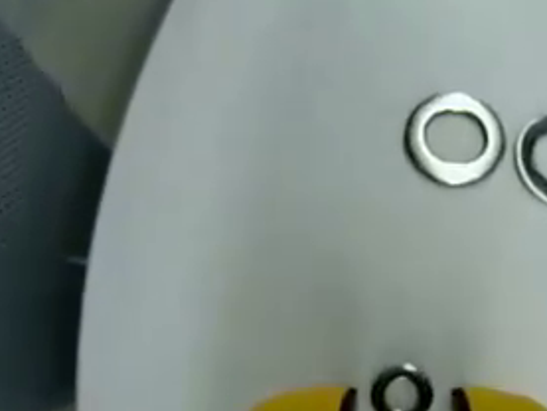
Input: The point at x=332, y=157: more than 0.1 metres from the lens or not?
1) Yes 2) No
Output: 1) Yes
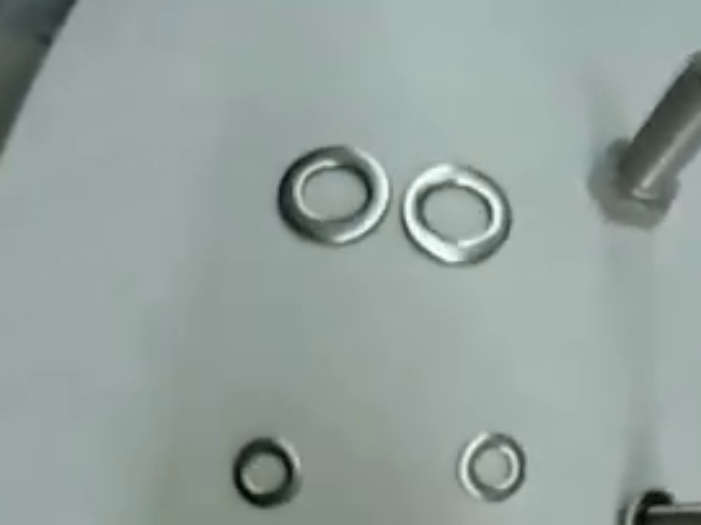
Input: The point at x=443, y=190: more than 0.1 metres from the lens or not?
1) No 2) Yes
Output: 2) Yes
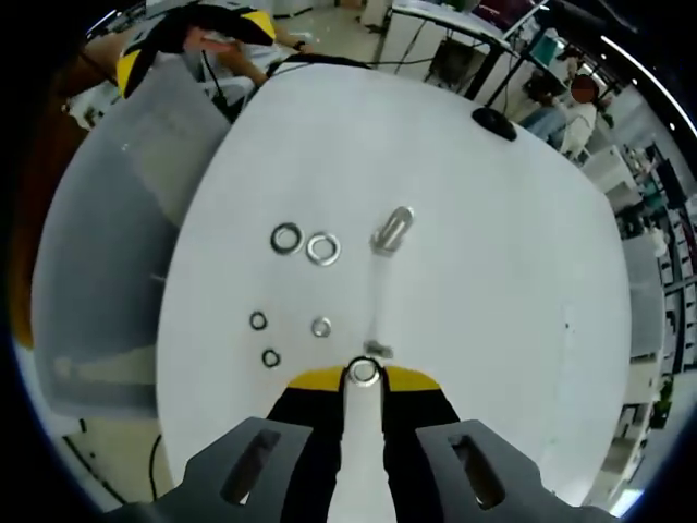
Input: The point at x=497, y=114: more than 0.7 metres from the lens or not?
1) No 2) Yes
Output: 1) No
